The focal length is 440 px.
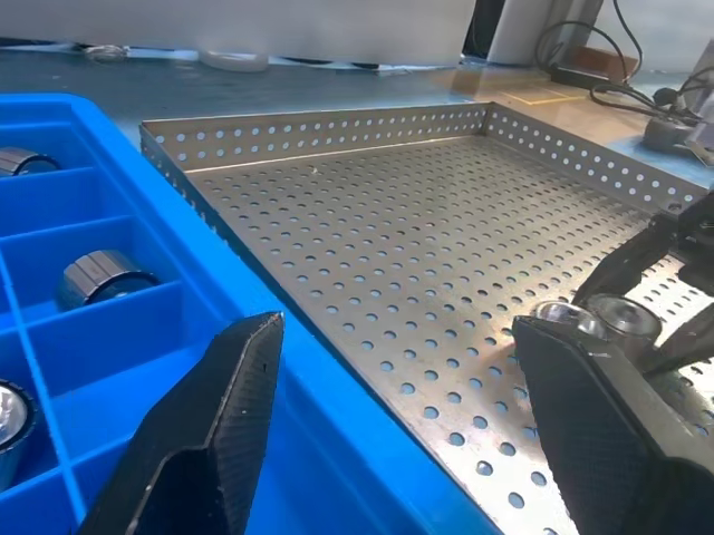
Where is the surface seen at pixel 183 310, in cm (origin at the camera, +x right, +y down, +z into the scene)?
(-6.7, 1.5, 16.9)

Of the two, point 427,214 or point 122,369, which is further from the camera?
point 427,214

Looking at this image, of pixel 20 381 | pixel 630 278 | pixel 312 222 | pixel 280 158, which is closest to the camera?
pixel 20 381

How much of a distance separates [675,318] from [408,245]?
18.3 cm

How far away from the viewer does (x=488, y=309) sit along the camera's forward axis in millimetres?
254

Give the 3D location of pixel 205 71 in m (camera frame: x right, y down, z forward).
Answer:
(-0.187, -0.250, 0.539)

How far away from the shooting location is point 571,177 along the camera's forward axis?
45.5 cm

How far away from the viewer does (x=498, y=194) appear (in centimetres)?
39.5

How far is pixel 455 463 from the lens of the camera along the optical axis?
17.2cm

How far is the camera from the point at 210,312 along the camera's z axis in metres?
0.15

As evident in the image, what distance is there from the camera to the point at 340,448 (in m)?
0.11

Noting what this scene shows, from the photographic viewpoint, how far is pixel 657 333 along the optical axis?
207 mm

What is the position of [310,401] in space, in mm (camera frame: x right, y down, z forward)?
(-12, 33, 113)

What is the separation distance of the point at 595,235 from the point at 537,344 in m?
0.31

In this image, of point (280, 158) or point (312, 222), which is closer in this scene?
point (312, 222)

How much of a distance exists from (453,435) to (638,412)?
0.13 m

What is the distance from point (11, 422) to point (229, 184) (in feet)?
0.72

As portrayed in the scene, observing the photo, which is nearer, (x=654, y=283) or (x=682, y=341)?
(x=682, y=341)

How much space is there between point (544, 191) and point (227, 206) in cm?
29.3

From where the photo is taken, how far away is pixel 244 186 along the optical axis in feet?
1.04

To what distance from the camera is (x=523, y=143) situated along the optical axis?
48.6cm

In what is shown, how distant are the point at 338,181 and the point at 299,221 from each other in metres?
0.08

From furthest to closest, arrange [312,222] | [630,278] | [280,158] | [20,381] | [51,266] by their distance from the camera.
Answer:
1. [280,158]
2. [312,222]
3. [630,278]
4. [51,266]
5. [20,381]
